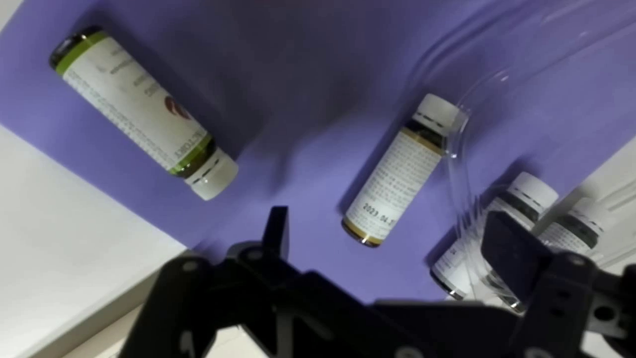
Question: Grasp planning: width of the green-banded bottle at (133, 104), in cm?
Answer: 2.4 cm

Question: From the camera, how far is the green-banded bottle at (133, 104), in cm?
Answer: 14.0 cm

